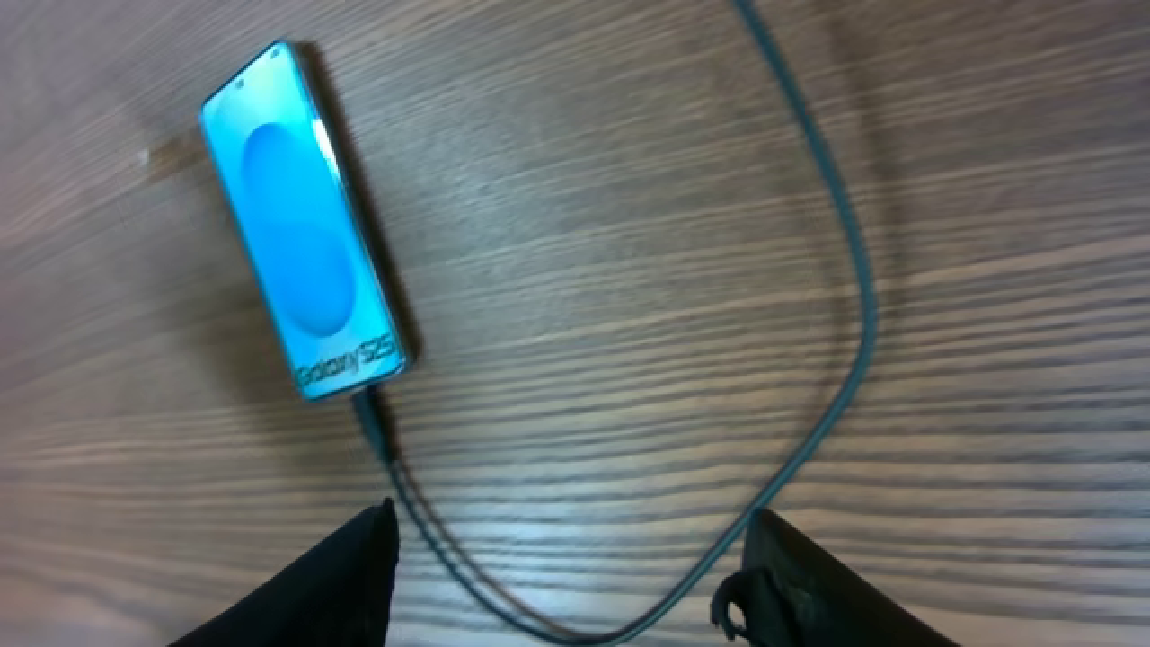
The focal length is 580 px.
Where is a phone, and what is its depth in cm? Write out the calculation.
Location: (270, 137)
Opposite edges: (243, 69), (361, 386)
Size in pixels = sqrt((361 - 243)**2 + (386 - 69)**2) = 338 px
Actual size ~ 14.3 cm
Depth = focal length * actual size / size in pixels = 580 * 14.3 / 338 = 24.5 cm
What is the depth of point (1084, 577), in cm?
16.1
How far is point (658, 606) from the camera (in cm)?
21.9
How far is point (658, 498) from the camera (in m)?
0.210
